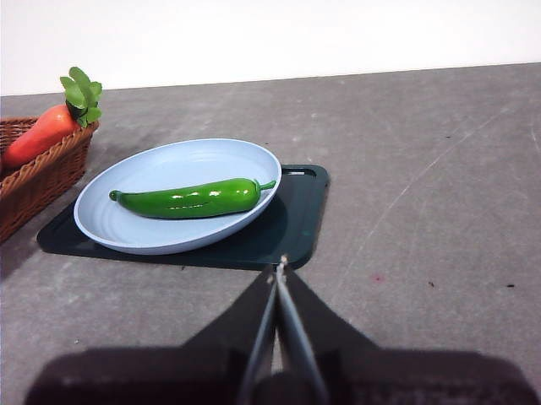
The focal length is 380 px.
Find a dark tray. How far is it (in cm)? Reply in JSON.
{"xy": [286, 228], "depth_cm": 34.3}
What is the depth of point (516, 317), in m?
0.244
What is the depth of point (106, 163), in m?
0.507
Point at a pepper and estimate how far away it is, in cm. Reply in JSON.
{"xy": [230, 196], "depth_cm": 34.5}
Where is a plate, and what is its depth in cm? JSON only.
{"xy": [187, 164], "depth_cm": 44.5}
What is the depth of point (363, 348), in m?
0.077
